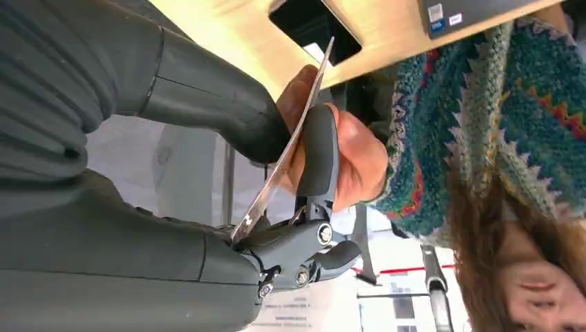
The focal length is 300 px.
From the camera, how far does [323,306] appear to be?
5105mm

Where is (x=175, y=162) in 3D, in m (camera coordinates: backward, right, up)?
(-1.263, -0.498, 0.022)

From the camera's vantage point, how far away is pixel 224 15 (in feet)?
1.298

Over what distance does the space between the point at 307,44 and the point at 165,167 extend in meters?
1.032

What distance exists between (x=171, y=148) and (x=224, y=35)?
3.216 feet

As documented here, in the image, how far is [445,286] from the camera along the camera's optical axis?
1.599 meters

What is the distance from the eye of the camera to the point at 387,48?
0.463 m

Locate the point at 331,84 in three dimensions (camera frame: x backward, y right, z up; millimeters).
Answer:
(-532, 67, 150)

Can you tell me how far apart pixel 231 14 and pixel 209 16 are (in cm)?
2.9

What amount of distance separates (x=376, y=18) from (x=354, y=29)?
0.033 meters

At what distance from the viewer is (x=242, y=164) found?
2659 mm

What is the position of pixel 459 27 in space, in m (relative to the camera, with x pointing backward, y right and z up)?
(-0.415, 0.232, 0.197)

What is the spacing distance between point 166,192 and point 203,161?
21.6 cm

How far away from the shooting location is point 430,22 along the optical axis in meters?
0.408

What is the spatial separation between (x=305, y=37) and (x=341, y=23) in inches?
2.07

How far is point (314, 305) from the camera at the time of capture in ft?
16.838

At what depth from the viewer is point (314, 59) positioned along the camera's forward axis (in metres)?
0.481

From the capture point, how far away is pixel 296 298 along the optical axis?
17.202 feet
